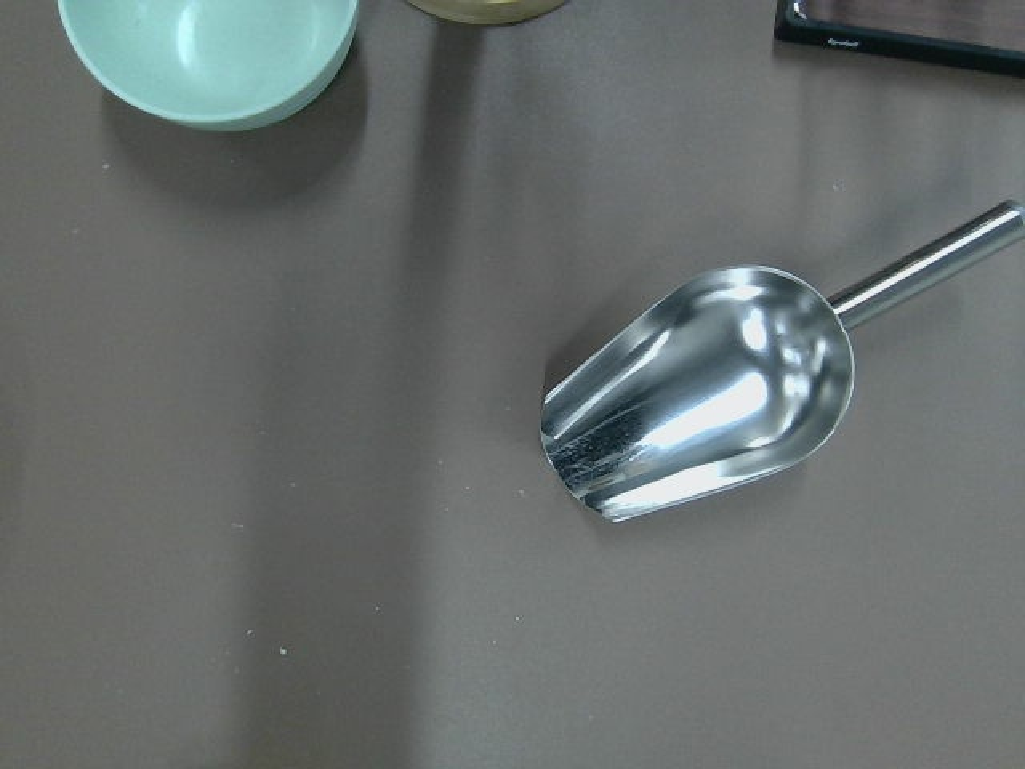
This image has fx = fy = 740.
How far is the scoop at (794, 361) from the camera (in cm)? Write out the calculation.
True size ~ 8.4 cm
Edges: (763, 267), (822, 443)
Apparent size = sqrt((822 - 763)**2 + (443 - 267)**2) = 186 px
Depth = focal length * true size / apparent size = 740 * 8.4 / 186 = 33.4 cm
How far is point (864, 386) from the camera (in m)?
0.38
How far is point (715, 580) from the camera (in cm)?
37.2
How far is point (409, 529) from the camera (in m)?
0.37
